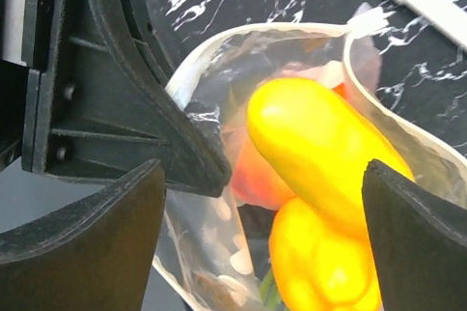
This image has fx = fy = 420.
Please say if the yellow pepper seen at (316, 140) is on the left or right of the tool. Tell me briefly.
Right, that's it.
Moving forward 10 mm along where it's aimed, does the hand stay short of the yellow pepper seen at (316, 140)?
yep
